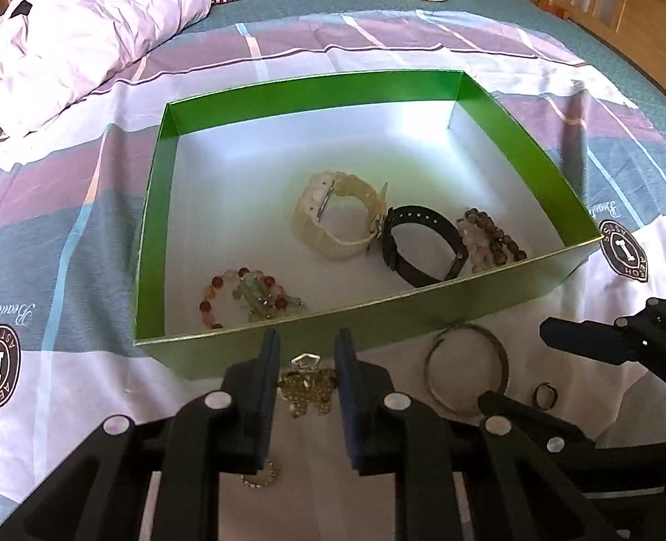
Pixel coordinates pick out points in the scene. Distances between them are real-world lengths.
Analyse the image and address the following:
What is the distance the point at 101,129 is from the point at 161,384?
13.97 inches

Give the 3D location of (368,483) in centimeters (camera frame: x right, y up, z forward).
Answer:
(2.2, -12.1, 16.2)

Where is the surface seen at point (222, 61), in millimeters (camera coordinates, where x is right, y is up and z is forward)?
(-164, 320, 420)

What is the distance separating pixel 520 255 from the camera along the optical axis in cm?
23.4

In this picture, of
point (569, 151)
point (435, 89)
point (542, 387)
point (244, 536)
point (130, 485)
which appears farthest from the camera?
point (569, 151)

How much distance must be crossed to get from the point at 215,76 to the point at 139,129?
0.141 metres

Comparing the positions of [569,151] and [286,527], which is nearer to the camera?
[286,527]

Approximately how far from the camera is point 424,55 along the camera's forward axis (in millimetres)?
439

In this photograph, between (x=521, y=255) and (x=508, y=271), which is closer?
(x=508, y=271)

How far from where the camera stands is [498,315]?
0.216 meters

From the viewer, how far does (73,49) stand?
0.333 metres

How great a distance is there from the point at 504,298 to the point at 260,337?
0.151 m

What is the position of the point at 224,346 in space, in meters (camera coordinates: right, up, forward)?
(-0.050, -0.035, 0.146)

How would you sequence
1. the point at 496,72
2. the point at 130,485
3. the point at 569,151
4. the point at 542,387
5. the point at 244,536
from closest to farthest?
the point at 130,485 → the point at 244,536 → the point at 542,387 → the point at 569,151 → the point at 496,72

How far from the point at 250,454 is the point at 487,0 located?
1.351 meters

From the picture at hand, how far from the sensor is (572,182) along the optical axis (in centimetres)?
28.5

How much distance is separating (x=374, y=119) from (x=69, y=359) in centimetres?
33.4

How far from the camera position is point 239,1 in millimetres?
651

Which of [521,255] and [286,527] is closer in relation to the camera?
[286,527]

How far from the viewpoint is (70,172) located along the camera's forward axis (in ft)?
0.955

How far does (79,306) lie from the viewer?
20.7 centimetres

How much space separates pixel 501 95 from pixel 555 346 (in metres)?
0.383

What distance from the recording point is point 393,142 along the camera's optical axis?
309 millimetres
